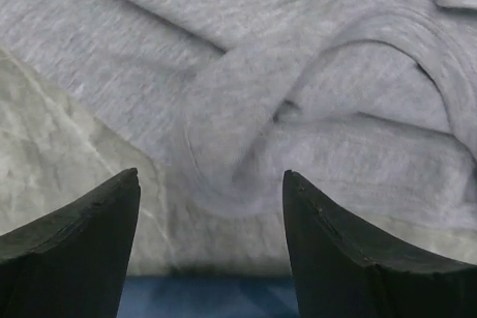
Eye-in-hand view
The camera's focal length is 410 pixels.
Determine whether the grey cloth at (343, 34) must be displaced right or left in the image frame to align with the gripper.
left
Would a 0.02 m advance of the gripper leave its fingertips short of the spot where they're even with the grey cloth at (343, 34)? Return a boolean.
true
